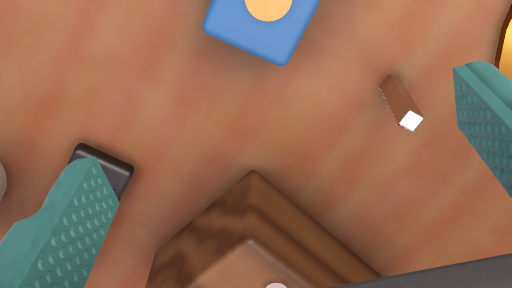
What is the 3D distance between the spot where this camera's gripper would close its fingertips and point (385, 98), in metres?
0.210

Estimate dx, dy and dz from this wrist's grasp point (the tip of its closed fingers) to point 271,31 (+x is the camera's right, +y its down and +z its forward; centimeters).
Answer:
(0.4, -6.8, 14.5)

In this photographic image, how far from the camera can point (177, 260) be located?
1.275 ft

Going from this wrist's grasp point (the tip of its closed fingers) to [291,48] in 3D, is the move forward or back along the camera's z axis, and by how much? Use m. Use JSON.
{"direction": "forward", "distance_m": 0.151}

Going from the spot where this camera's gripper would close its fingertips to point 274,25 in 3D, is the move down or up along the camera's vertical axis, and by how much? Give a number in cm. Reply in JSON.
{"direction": "up", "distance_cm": 7.1}

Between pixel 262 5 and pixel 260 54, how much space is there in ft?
0.102

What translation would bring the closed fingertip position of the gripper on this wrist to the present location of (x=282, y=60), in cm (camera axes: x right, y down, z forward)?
(1.2, -5.1, 15.4)

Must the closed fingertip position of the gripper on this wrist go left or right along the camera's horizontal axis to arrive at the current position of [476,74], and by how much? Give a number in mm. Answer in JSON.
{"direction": "right", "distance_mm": 54}

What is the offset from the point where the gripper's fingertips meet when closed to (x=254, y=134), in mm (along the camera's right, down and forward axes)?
(-6, -6, 232)

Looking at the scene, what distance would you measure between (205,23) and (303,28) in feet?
0.196

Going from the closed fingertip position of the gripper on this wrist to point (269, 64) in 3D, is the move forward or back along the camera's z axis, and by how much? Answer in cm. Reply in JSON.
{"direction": "forward", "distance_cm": 20.3}

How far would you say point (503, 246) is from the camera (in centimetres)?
43.6

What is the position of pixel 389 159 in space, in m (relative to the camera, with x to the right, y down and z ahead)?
(0.108, 0.012, 0.394)

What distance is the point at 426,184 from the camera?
0.405 meters

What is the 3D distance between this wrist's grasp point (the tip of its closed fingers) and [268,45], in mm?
161

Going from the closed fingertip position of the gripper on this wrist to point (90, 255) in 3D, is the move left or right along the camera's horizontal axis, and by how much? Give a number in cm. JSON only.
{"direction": "left", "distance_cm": 5.2}

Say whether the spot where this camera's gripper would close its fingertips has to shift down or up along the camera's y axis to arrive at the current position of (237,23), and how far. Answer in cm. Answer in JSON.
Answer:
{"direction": "up", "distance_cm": 7.2}

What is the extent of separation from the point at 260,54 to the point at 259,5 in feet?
0.102

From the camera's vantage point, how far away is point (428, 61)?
35.2 cm

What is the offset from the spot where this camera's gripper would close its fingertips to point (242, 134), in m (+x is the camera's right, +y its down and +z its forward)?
(-0.016, -0.006, 0.232)
